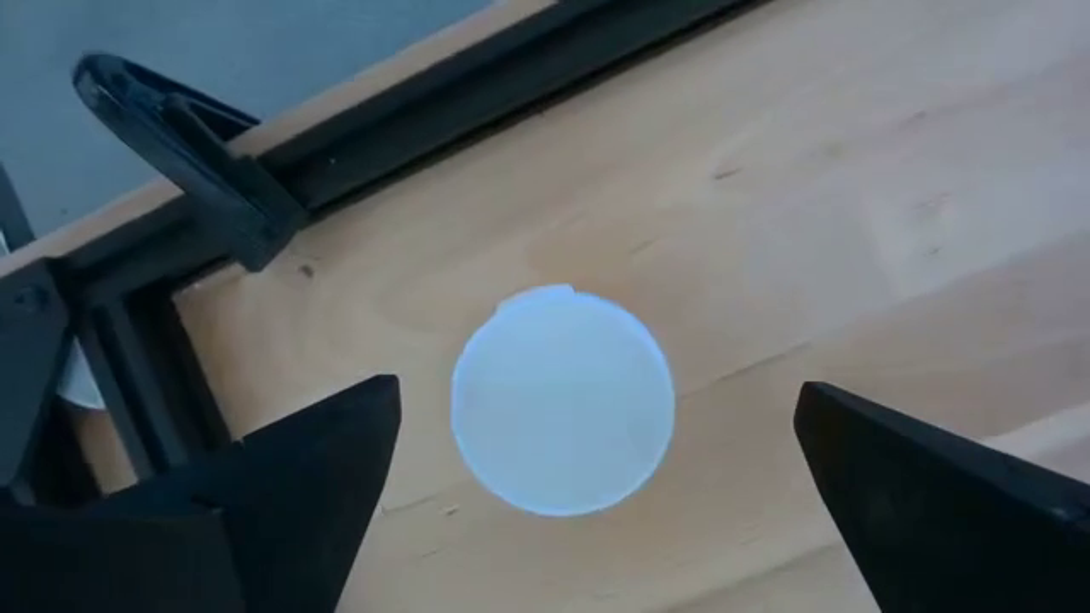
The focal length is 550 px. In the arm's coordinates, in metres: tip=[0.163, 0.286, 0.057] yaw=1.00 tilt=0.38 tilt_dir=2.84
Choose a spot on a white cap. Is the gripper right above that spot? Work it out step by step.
White cap: at (562, 390)
Spot straight below the gripper: (601, 407)
Gap right in the image ~ -0.007 m
Gap up in the image ~ 0.004 m
Image right, in the arm's axes = (cos(yaw), sin(yaw)) = (cos(1.00), sin(1.00)) = (0.540, 0.841)
Image up, in the arm's axes = (-sin(yaw), cos(yaw)) = (-0.841, 0.540)
Move = gap right * image right + gap up * image up = -0.007 * (0.540, 0.841) + 0.004 * (-0.841, 0.540) = (-0.007, -0.004) m
Goal = tip + move = (0.163, 0.286) + (-0.007, -0.004) = (0.156, 0.282) m
Length of the move = sqrt((-0.007)**2 + (-0.004)**2) = 0.008 m
Lined up (within 0.02 m)? 0.008 < 0.02, so yes
